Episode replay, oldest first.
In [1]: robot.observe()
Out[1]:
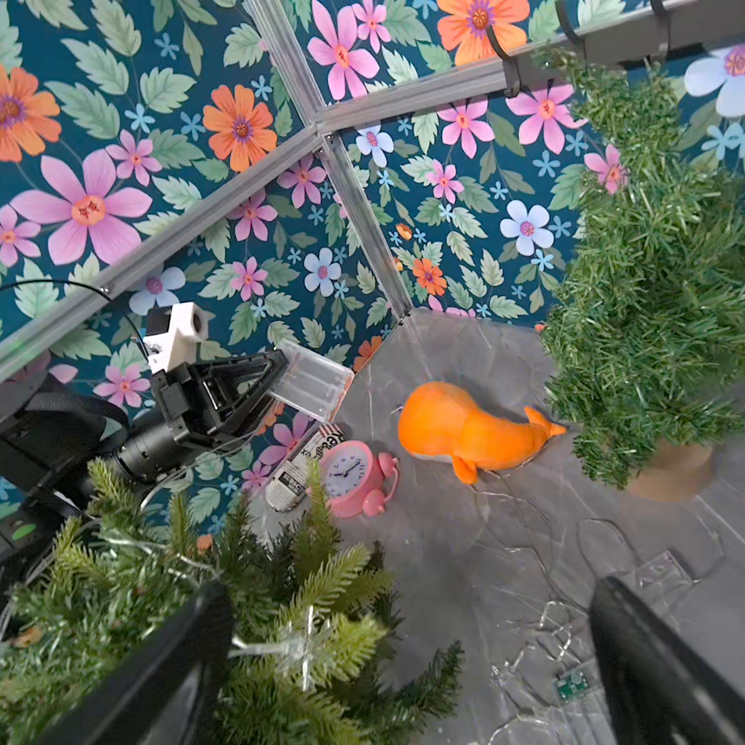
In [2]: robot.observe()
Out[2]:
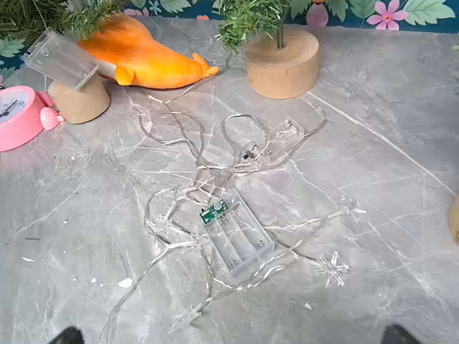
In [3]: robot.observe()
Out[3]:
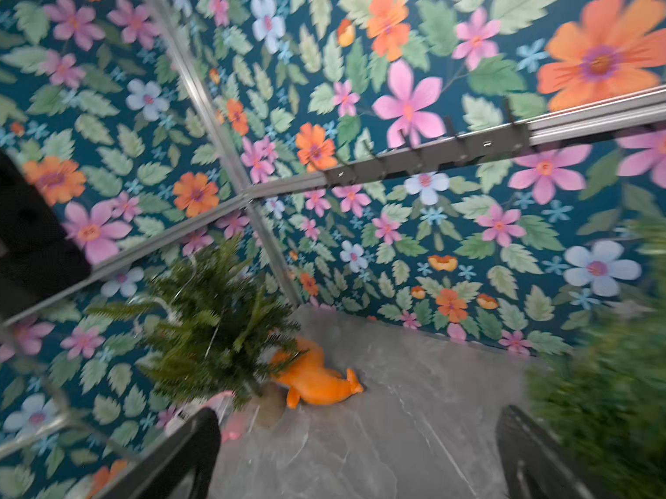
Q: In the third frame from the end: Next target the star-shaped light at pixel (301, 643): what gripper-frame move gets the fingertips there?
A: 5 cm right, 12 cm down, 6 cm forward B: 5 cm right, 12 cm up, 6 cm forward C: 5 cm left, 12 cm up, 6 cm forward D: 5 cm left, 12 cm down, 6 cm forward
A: D
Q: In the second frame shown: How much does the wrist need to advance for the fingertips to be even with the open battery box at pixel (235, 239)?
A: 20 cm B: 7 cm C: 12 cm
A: A
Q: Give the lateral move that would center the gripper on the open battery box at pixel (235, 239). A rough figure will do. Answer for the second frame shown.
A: 1 cm right
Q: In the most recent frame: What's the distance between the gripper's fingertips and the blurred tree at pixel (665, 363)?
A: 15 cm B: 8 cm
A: A
